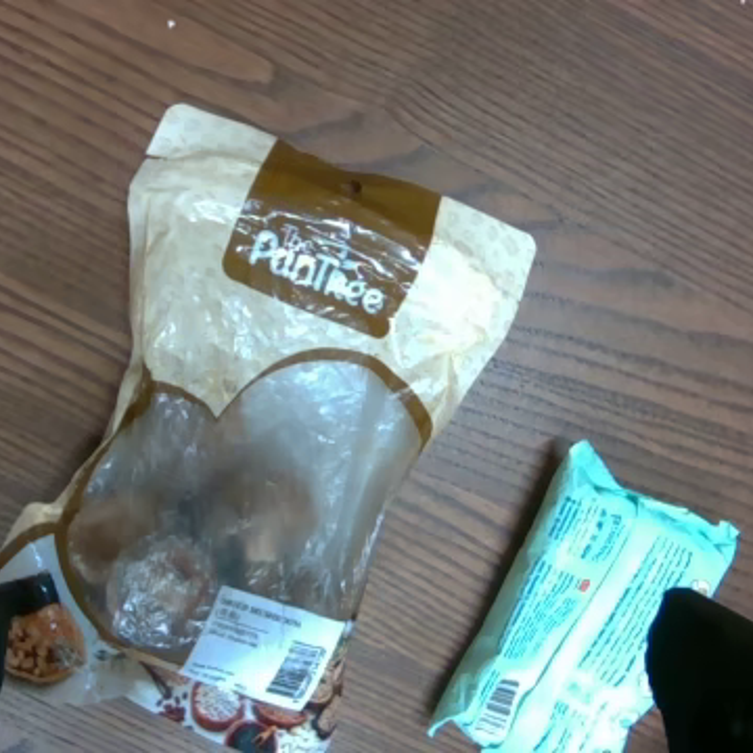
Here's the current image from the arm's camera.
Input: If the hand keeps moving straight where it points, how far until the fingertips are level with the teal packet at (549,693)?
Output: 11.1cm
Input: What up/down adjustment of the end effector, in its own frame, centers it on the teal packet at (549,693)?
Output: 15.4cm down
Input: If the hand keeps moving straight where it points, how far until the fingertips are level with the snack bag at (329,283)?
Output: 17.2cm
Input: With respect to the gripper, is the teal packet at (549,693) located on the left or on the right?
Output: Right
